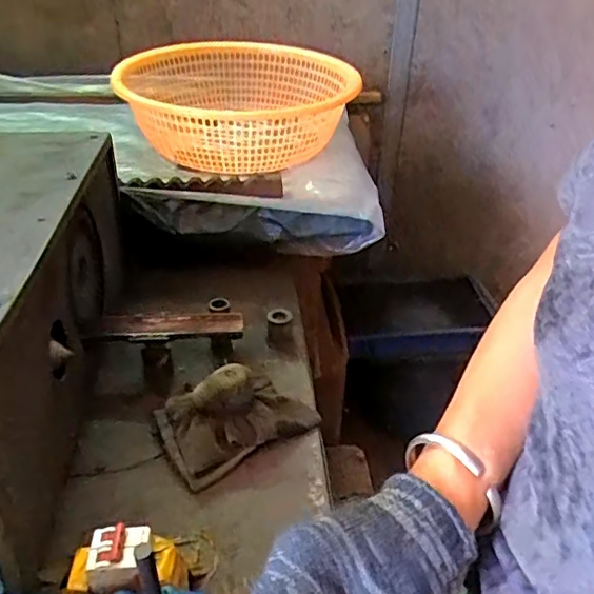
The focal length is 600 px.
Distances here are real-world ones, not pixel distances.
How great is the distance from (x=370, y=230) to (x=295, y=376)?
0.913 ft

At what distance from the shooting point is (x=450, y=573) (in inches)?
11.16

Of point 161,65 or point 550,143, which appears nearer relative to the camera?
point 161,65

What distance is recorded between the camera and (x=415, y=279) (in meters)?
1.650

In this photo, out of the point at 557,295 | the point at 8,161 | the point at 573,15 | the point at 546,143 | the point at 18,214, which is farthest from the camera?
the point at 546,143

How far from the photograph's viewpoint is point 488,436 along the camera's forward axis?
326mm

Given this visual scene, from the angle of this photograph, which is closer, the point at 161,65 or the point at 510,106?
the point at 161,65

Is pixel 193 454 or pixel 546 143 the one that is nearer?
pixel 193 454

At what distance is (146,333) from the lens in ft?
2.307

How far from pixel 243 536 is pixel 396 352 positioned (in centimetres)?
97.9

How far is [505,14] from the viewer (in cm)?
129.3

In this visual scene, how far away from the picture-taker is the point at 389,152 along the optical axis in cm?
143.8

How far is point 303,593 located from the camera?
0.261 m

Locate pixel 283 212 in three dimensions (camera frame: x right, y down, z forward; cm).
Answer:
(-1.9, -12.2, 86.5)

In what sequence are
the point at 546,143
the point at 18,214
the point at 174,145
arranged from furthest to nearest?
1. the point at 546,143
2. the point at 174,145
3. the point at 18,214

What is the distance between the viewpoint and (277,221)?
870mm

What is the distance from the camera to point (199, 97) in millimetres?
1194

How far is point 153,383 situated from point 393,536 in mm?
497

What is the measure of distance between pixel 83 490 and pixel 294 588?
38.4 centimetres

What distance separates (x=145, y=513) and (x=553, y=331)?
44.5 cm

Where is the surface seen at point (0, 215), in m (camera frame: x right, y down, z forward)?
(-0.293, -0.081, 0.590)

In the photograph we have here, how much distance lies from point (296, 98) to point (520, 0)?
55.5cm

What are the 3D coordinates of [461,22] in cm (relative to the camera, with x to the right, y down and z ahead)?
(35.4, -59.0, 129.6)
